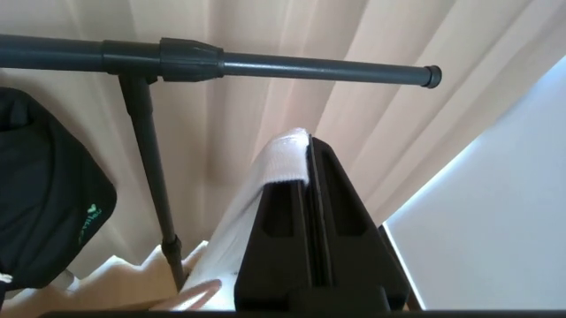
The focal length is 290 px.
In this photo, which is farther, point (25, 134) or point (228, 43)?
point (228, 43)

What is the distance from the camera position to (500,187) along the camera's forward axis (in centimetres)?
94.2

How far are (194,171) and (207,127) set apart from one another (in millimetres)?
175

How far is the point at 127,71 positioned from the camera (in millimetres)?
231

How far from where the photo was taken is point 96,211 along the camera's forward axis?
67.7cm

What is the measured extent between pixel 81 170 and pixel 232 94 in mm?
332

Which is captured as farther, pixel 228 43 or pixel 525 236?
pixel 525 236

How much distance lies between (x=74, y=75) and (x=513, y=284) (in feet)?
4.310

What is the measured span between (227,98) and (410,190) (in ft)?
3.206

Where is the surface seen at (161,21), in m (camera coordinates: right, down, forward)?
(-0.191, -0.218, 0.461)

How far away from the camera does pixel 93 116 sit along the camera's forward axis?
586 millimetres

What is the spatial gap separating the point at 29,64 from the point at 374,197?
47.44 inches

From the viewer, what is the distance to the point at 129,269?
1.231 metres

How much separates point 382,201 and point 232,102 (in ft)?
3.043

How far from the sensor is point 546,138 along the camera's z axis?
81.8 centimetres

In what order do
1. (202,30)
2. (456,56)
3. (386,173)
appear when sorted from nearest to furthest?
(202,30), (456,56), (386,173)

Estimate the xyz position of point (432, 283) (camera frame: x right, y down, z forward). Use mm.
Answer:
(657, 549, 1241)

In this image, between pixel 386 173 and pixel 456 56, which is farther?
pixel 386 173

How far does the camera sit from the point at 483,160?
0.995m

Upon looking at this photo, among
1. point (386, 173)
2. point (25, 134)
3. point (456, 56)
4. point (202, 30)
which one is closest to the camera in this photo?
point (25, 134)

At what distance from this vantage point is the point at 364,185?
3.672 ft

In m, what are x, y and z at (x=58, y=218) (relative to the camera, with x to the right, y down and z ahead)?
(-0.416, 0.115, 0.537)

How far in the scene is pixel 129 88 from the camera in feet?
0.820
